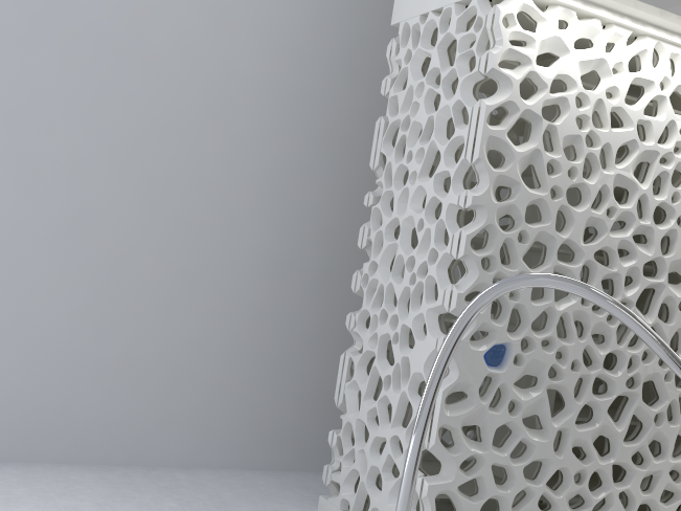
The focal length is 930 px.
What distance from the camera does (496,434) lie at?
19.1 feet

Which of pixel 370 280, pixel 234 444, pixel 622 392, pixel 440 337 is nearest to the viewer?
pixel 440 337

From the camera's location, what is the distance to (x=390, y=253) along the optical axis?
5539mm

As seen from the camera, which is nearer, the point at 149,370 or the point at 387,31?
the point at 149,370

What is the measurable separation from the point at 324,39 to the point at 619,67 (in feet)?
7.95

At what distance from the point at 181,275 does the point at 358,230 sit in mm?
1382

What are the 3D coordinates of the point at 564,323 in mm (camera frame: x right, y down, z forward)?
(1252, 377, 5112)

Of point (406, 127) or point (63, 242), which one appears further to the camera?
point (63, 242)

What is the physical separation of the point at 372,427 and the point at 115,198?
2331mm

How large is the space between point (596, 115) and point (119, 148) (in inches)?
122

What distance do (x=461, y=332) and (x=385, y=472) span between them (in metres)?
1.78

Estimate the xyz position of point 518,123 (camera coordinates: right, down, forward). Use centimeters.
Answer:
(120, -89, 624)

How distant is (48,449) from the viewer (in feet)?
20.2

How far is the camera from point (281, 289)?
22.3 feet

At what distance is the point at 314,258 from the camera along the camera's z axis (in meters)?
6.88

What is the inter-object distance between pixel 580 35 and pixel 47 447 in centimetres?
420

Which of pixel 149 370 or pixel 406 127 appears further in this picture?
pixel 149 370

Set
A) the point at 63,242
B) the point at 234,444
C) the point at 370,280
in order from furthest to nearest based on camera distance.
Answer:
the point at 234,444 > the point at 63,242 > the point at 370,280

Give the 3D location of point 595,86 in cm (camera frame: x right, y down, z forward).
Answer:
(145, -96, 521)

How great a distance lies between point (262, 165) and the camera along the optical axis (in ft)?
21.9

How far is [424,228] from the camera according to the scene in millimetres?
5157

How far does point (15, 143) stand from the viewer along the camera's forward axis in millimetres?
5990

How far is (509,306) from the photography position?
193 inches
